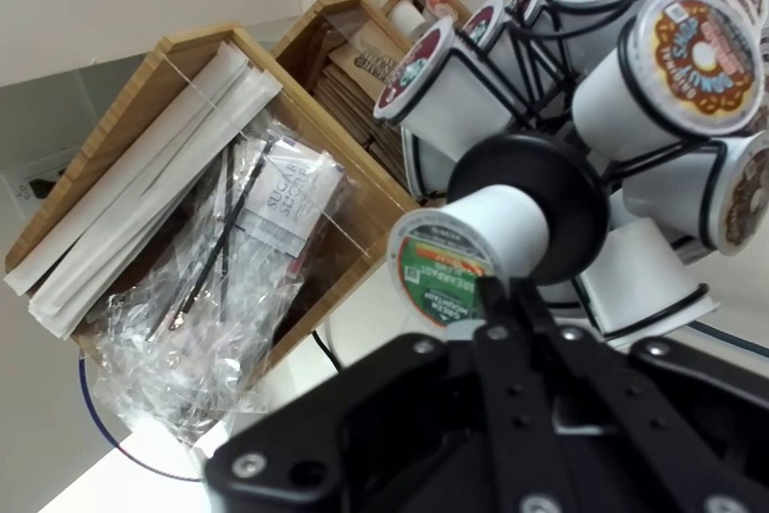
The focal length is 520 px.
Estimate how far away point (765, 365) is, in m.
0.506
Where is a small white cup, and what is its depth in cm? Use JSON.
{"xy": [472, 250], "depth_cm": 16.5}
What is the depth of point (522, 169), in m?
0.196
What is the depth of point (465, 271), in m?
0.169
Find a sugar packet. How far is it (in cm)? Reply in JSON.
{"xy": [290, 192], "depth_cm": 31.5}
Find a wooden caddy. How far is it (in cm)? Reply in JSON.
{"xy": [379, 203], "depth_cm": 31.6}
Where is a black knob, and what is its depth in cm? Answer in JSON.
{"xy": [565, 186], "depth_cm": 19.1}
